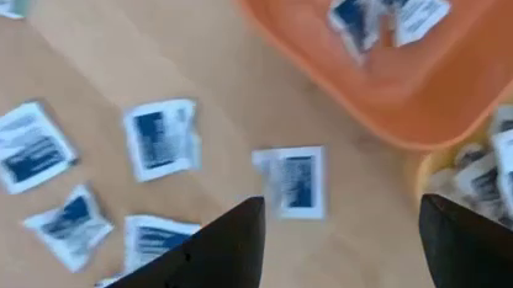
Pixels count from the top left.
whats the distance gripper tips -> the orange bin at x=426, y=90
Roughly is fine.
17 centimetres
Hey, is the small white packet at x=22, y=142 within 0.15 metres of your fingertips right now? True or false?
False
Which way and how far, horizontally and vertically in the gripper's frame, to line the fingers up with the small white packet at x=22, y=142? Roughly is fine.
Left: 19 centimetres, down: 3 centimetres
